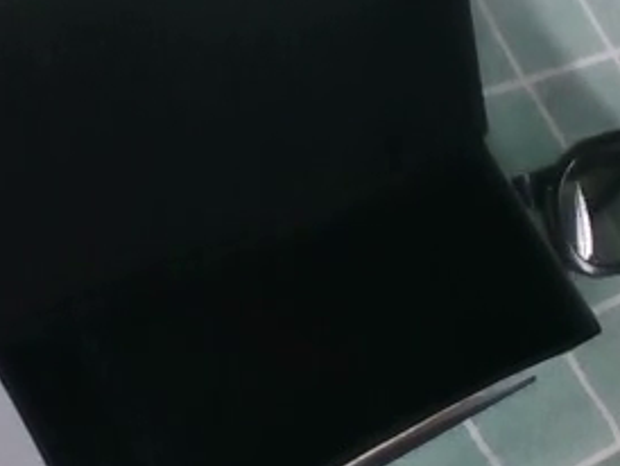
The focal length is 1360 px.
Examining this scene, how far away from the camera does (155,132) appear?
0.31 metres

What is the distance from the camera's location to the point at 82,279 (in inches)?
11.66

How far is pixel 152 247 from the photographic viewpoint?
307 millimetres

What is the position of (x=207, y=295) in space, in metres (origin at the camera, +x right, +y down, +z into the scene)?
(-0.024, 0.014, 0.311)

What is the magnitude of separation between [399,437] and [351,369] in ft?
0.07

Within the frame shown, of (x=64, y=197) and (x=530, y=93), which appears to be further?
(x=530, y=93)

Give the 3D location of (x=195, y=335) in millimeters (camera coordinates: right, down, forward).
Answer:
(-26, 23, 306)

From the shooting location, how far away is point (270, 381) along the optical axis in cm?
30.9

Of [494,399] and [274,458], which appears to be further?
[494,399]

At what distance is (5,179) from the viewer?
28.5 cm

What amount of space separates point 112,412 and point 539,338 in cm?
12.1

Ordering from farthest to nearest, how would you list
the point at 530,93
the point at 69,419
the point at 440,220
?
1. the point at 530,93
2. the point at 440,220
3. the point at 69,419

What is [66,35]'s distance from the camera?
29.5 centimetres

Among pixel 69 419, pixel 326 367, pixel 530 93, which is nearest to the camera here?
pixel 69 419

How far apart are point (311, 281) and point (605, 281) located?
146mm

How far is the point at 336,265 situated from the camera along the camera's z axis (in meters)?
0.33

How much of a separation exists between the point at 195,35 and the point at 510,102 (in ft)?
0.56

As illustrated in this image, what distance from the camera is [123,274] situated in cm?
30.2

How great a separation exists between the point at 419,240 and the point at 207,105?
69 millimetres

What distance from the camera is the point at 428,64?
1.182ft

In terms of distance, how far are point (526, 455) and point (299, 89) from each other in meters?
0.13

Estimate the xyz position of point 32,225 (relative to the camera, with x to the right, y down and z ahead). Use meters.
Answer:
(-0.059, -0.002, 0.289)

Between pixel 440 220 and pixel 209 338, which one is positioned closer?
pixel 209 338
